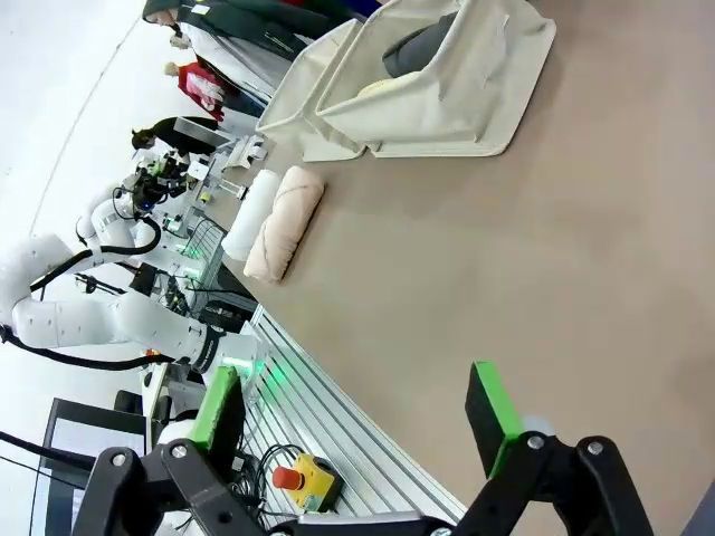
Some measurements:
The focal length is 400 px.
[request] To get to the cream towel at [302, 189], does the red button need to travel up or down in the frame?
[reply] up
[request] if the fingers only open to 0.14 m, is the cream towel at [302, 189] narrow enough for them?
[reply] Yes.
